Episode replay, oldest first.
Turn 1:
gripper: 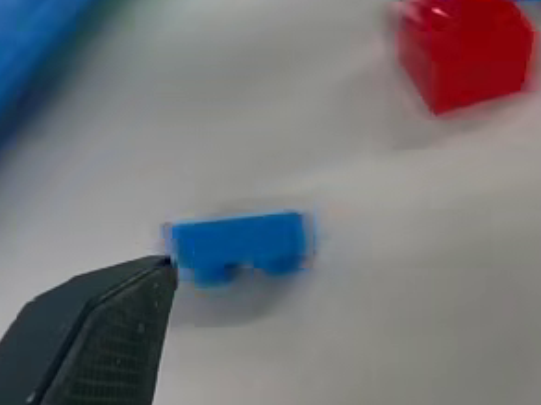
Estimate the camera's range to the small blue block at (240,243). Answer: 17.1 centimeters
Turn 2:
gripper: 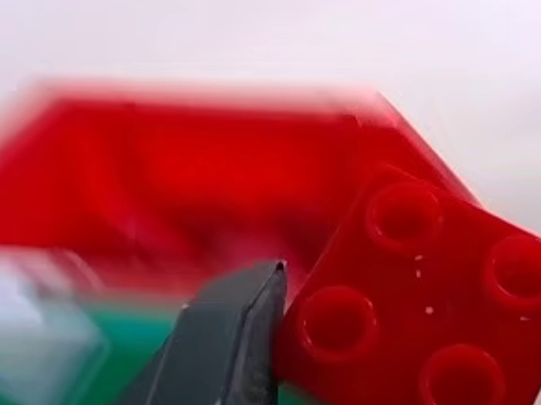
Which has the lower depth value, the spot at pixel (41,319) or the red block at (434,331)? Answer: The red block at (434,331)
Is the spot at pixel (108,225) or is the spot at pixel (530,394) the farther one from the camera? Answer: The spot at pixel (108,225)
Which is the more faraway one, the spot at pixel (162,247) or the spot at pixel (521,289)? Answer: The spot at pixel (162,247)
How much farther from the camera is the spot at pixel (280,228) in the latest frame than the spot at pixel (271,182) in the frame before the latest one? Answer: 9.5 centimeters
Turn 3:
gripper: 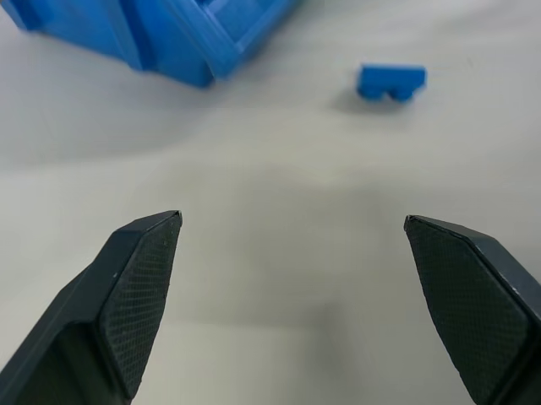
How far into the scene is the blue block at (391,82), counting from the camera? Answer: 16.1 centimeters
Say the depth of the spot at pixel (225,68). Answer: 14.9 centimeters
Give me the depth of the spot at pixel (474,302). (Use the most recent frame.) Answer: 6.8 centimeters
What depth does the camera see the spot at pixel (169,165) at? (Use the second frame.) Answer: 31.1 centimeters
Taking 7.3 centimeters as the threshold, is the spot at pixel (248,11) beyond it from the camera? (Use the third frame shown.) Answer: Yes
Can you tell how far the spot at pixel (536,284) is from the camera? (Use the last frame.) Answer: 6.1 centimeters
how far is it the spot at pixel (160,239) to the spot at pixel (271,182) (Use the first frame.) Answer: 3.4 centimeters
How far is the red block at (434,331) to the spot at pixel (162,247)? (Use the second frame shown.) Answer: 22.5 centimeters
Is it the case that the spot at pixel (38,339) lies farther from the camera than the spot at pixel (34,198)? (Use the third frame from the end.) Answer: No
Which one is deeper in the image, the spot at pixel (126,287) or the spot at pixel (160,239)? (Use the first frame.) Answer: The spot at pixel (160,239)
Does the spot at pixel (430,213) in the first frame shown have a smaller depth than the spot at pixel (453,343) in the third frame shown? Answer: No
